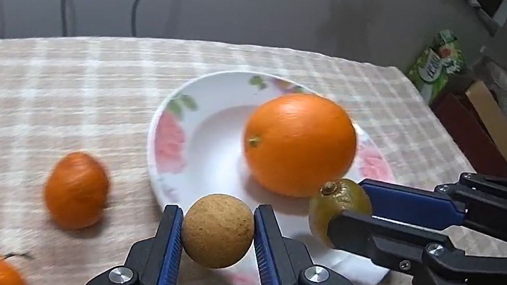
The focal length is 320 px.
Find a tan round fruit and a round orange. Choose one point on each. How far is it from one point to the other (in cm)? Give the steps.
Tan round fruit: pixel (217, 228), depth ~ 10.5 cm
Round orange: pixel (301, 140), depth ~ 16.9 cm
Difference in the image plane ~ 5.3 cm
Depth difference = 16.9 - 10.5 = 6.4 cm
Straight-line distance = sqrt(difference in the image plane**2 + depth difference**2) = sqrt(5.3**2 + 6.4**2) = 8.3 cm
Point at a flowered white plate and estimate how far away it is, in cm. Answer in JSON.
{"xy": [194, 140], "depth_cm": 20.4}
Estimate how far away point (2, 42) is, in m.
0.23
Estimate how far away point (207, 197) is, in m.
0.12
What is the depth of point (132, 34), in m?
0.48
